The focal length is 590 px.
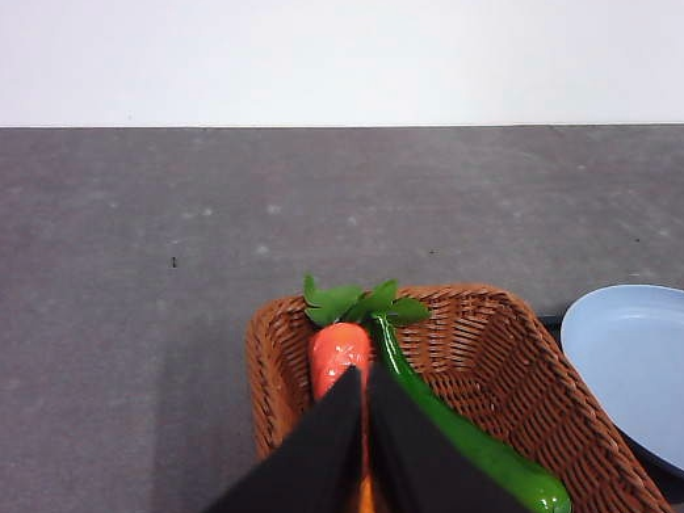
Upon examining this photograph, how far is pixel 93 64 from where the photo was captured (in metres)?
0.697

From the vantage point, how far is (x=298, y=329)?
402 millimetres

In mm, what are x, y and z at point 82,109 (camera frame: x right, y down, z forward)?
(-309, -176, 726)

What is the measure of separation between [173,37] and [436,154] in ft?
1.125

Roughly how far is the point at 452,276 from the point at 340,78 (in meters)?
0.344

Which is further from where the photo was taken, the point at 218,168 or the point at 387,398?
the point at 218,168

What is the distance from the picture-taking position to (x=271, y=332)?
1.262 feet

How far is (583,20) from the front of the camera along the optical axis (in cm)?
77.1

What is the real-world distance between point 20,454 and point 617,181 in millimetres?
674

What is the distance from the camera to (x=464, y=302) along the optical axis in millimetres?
427

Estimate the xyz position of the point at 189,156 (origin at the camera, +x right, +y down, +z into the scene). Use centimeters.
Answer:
(-17.6, -11.6, 69.8)

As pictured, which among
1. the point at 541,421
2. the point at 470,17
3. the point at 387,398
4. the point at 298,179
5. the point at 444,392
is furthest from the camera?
the point at 470,17

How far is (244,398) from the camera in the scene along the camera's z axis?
1.372 ft

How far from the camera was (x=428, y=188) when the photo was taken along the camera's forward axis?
68.0 centimetres

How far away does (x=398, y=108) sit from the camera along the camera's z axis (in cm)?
80.2

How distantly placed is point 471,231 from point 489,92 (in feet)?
0.965

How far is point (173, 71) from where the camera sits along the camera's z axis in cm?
71.8

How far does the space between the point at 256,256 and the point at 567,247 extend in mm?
312

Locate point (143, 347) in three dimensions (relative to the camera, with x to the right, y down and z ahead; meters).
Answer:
(-0.146, 0.066, 0.452)

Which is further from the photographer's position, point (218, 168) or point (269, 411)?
point (218, 168)

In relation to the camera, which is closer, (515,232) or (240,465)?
(240,465)

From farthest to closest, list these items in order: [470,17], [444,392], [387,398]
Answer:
[470,17] > [444,392] > [387,398]

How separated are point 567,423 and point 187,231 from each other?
1.243 ft
